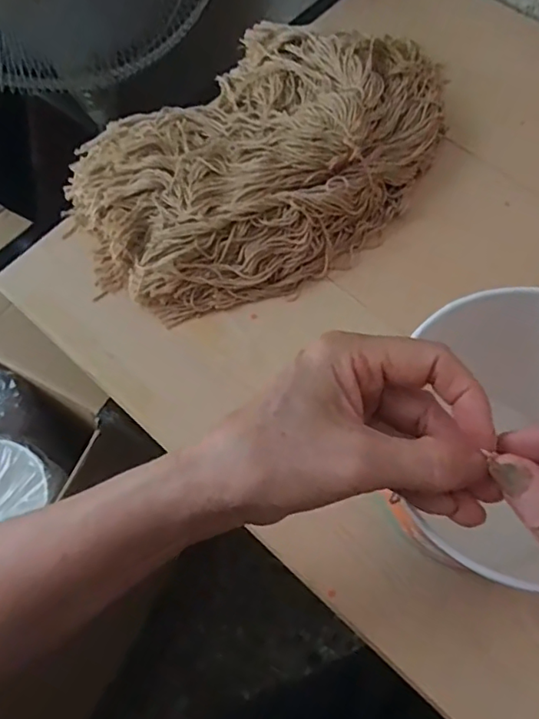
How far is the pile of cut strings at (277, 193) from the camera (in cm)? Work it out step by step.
Opposite edges: (96, 286), (430, 58)
Physical size ~ 35.9 cm
Size in the image = sqrt((430 - 96)**2 + (286 - 58)**2) = 404 px
Focal length ~ 570 px
Distance = focal length * physical size / size in the image = 570 * 35.9 / 404 = 50.7 cm
